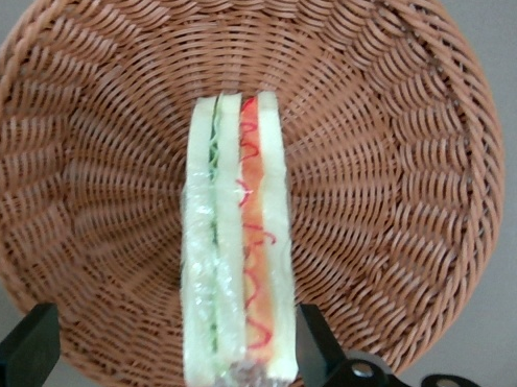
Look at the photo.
Q1. How far does the camera sit from the round reddish-brown wicker basket at <63, 113> (metres)?
A1. 0.258

Q2. Estimate the distance between the fingertips and the plastic-wrapped triangular white-bread sandwich at <238, 257>. Answer in metres.
A2. 0.037

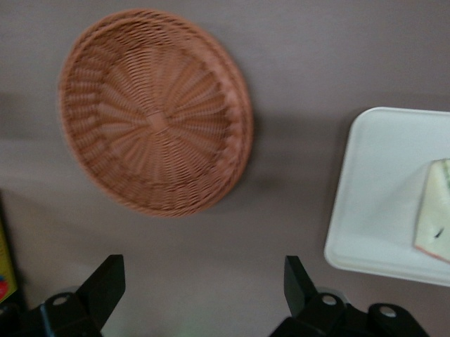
Q3. How far does the camera sit from the basket at <155, 111> (metres)?
A3. 0.425

Q4. Estimate the distance between the fingertips and the sandwich at <434, 222>. Answer in metres.
A4. 0.397

